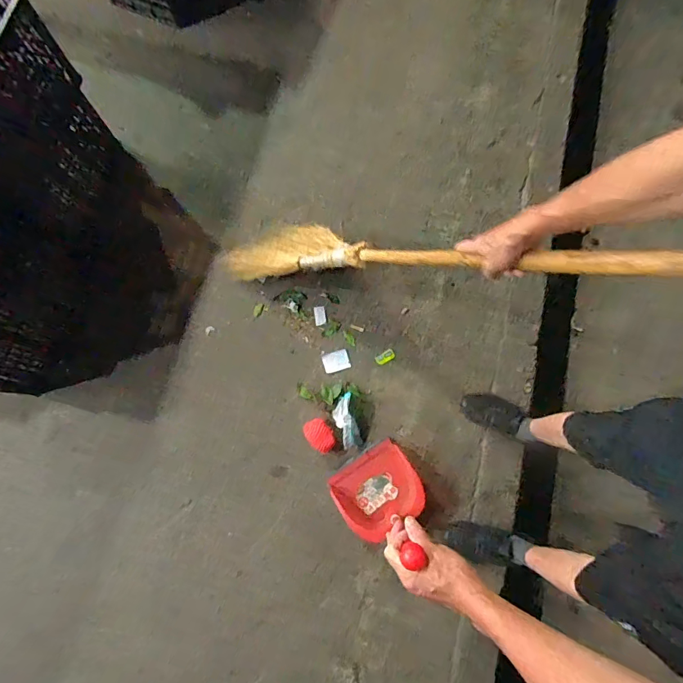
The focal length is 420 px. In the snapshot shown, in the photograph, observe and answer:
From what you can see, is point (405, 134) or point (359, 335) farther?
point (405, 134)

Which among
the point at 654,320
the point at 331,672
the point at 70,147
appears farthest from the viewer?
the point at 654,320

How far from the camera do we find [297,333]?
140.8 centimetres

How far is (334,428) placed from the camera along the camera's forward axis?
1299mm

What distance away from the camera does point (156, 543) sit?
1259mm

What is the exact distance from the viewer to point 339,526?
4.239 ft

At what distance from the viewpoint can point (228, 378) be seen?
1.351 m

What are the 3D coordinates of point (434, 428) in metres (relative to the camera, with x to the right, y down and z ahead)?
(0.298, 0.280, 1.344)

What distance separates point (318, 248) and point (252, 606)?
109.5 cm

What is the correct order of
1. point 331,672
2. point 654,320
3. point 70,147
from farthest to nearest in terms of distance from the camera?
point 654,320 > point 70,147 > point 331,672

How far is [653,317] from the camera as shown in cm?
150.2

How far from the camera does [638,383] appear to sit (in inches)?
60.60

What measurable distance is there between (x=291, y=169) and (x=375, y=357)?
0.755m

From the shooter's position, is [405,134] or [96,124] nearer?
[96,124]

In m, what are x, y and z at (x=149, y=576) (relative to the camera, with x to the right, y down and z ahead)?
(-0.573, 0.701, 1.245)

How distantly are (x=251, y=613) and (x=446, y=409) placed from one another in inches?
33.72

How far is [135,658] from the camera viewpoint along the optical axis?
1197 mm

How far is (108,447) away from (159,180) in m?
0.931

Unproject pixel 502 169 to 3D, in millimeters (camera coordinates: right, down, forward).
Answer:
(614, -657, 1594)

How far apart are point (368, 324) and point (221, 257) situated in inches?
21.95

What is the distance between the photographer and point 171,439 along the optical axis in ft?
4.292

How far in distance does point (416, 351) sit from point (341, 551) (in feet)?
2.213
